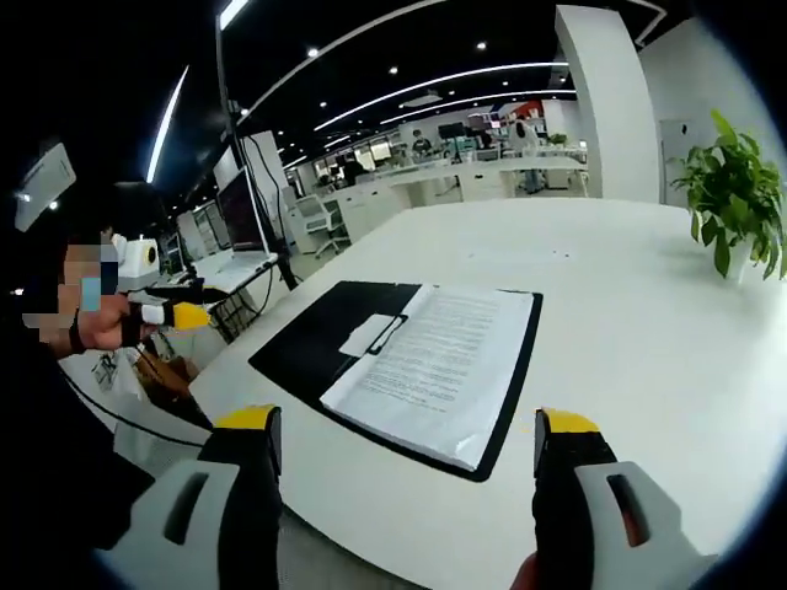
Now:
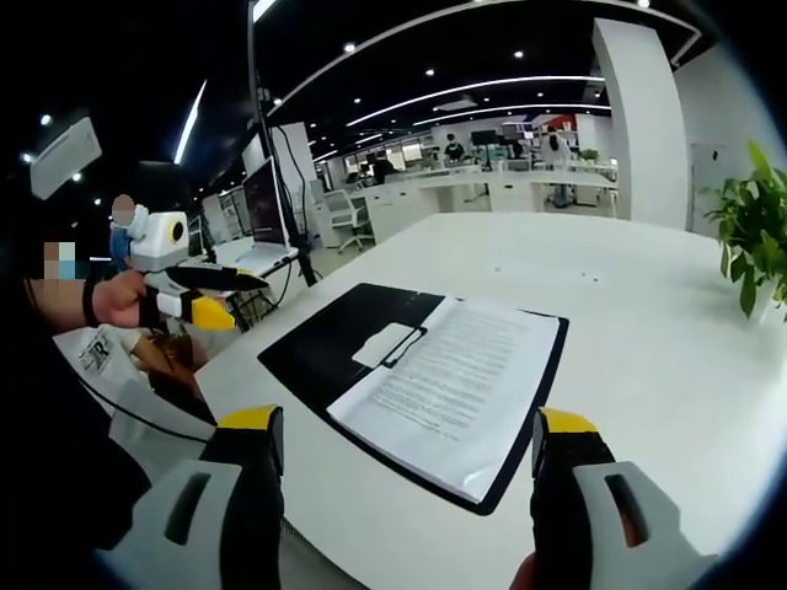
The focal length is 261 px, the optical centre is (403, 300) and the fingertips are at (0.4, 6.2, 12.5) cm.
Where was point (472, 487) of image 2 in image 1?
[465, 454]
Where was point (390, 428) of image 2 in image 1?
[380, 408]
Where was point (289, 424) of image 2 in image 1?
[287, 422]
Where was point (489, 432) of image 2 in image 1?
[475, 401]
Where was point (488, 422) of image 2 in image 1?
[473, 392]
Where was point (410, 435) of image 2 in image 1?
[399, 413]
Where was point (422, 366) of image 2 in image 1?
[405, 350]
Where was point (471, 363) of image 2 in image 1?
[452, 341]
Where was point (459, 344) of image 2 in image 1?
[439, 326]
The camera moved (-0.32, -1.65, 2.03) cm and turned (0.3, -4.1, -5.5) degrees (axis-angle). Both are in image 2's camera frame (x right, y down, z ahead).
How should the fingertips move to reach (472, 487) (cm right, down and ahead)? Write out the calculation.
Same point in image 1: (465, 454)
Lens distortion: too large to triangulate
Depth by eye ≈ 18.6 cm
Right of the camera ≈ 6.3 cm
Down from the camera ≈ 17.0 cm
From the fingertips = (right, down, depth) − fingertips = (6.3, 17.0, 18.6) − (0.4, 6.2, 12.5) = (5.9, 10.8, 6.1) cm
Between the fingers? no
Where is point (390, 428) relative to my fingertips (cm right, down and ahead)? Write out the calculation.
Same point in image 1: (380, 408)
Lens distortion: too large to triangulate
Depth by eye ≈ 26.8 cm
Right of the camera ≈ -1.4 cm
Down from the camera ≈ 14.3 cm
From the fingertips = (right, down, depth) − fingertips = (-1.4, 14.3, 26.8) − (0.4, 6.2, 12.5) = (-1.8, 8.1, 14.3) cm
Between the fingers? no
